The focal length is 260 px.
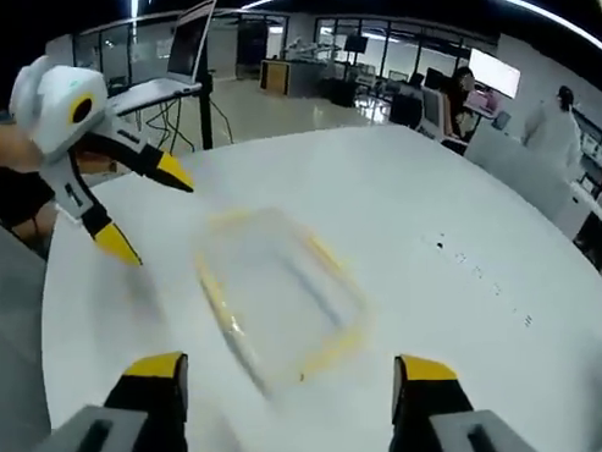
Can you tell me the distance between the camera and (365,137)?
2.460 ft

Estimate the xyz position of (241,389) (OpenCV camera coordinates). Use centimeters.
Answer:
(-5.3, 14.9, 19.6)

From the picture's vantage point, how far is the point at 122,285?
10.22 inches

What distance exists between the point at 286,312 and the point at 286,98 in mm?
4517

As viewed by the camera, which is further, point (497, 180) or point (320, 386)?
point (497, 180)

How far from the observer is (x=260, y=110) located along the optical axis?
3348 millimetres

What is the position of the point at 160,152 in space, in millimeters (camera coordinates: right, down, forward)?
(-141, -76, 224)

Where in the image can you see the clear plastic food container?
[280, 295]

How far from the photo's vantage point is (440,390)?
2.41 inches

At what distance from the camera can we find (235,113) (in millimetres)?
3167

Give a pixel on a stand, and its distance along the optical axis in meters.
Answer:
(205, 114), 0.746 meters

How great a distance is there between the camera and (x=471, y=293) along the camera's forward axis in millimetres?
307

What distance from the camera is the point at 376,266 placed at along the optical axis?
1.096 feet

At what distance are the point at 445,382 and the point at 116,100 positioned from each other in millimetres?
813

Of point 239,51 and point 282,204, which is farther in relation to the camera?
point 239,51

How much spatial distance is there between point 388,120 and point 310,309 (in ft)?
13.416

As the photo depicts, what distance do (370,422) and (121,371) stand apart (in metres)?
0.247

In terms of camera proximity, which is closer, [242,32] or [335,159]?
[335,159]

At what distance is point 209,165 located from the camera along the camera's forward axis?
51.2 centimetres

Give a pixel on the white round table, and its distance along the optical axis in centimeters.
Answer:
(408, 202), 47.5 centimeters
